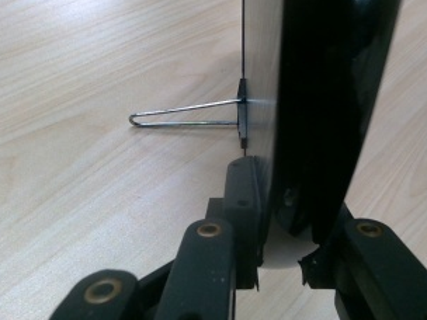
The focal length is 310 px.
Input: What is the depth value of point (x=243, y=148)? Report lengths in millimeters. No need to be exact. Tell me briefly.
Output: Maybe 201 millimetres.
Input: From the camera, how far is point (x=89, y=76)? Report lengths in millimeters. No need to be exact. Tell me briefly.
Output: Approximately 216 millimetres.
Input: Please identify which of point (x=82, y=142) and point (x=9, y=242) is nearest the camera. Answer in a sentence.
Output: That's point (x=9, y=242).
